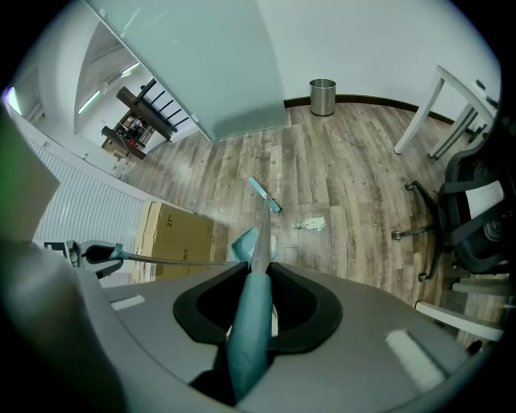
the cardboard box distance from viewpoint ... 52.2 cm.
